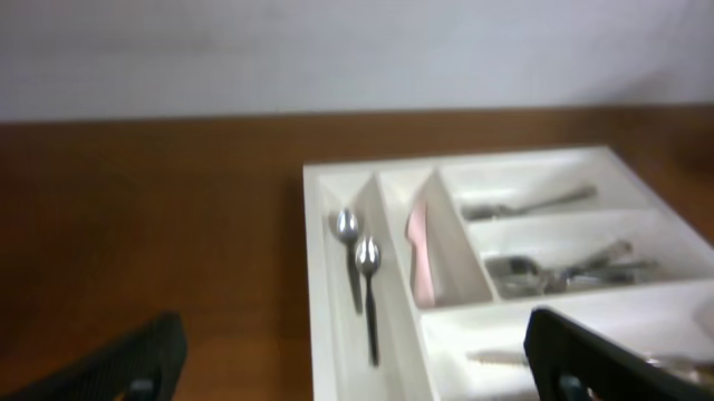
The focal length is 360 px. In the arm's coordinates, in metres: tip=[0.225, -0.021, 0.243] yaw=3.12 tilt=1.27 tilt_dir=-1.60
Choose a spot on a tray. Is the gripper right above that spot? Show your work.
Tray: at (653, 315)
Spot straight below the gripper: below the image
Offset right in the image ~ 0.314 m
Offset up in the image ~ 0.145 m
Image right, in the arm's axes = (cos(yaw), sin(yaw)) = (cos(3.12), sin(3.12)) = (-1.000, 0.022)
Image up, in the arm's axes = (-sin(yaw), cos(yaw)) = (-0.022, -1.000)
Move = offset right * image right + offset up * image up = 0.314 * (-1.000, 0.022) + 0.145 * (-0.022, -1.000) = (-0.317, -0.138) m
New position = tip + move = (0.225, -0.021) + (-0.317, -0.138) = (-0.092, -0.159) m
Distance to move = sqrt((-0.317)**2 + (-0.138)**2) = 0.346 m
Lined up (within 0.02 m)? 0.346 >= 0.02, so no
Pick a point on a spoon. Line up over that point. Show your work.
Spoon: at (368, 257)
Spot straight below the gripper: below the image
Offset right in the image ~ 0.018 m
Offset up in the image ~ 0.201 m
Image right, in the arm's axes = (cos(yaw), sin(yaw)) = (cos(3.12), sin(3.12)) = (-1.000, 0.022)
Image up, in the arm's axes = (-sin(yaw), cos(yaw)) = (-0.022, -1.000)
Move = offset right * image right + offset up * image up = 0.018 * (-1.000, 0.022) + 0.201 * (-0.022, -1.000) = (-0.022, -0.201) m
New position = tip + move = (0.225, -0.021) + (-0.022, -0.201) = (0.203, -0.222) m
Distance to move = sqrt((-0.022)**2 + (-0.201)**2) = 0.202 m
Lined up to begin with (within 0.02 m)? 0.202 >= 0.02, so no
